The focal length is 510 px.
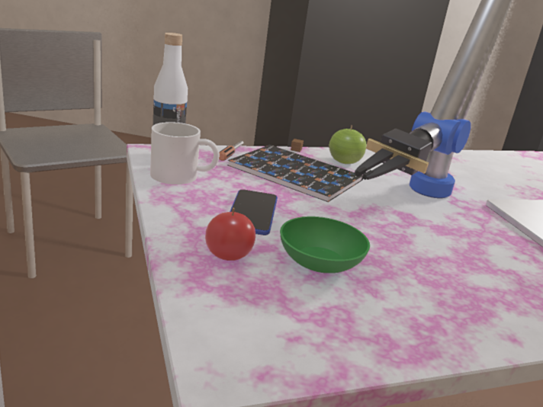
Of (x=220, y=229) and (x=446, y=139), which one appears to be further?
(x=446, y=139)

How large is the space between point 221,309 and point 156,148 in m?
0.375

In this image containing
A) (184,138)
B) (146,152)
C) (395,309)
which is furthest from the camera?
(146,152)

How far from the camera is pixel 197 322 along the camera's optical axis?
556 millimetres

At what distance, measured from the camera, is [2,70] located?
6.403 ft

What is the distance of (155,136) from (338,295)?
1.373ft

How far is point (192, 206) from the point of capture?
813 millimetres

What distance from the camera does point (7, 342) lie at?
1.629 m

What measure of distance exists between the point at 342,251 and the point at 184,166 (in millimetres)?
316

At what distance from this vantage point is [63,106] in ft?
7.016

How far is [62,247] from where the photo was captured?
2170mm

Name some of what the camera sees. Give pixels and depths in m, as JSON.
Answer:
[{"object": "screwdriver", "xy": [229, 151], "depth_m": 1.020}, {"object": "book", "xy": [297, 172], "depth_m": 0.976}, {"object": "mug", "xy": [178, 153], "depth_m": 0.857}, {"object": "bowl", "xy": [323, 244], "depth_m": 0.739}]

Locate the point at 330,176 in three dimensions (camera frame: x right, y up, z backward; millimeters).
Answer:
(113, 52, -981)

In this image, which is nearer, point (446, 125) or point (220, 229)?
point (220, 229)

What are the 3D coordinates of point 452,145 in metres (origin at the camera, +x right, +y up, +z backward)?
(0.327, 0.106, -0.932)

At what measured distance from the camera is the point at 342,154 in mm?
1053

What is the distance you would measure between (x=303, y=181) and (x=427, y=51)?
6.727 ft

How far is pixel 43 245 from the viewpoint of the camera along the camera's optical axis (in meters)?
2.166
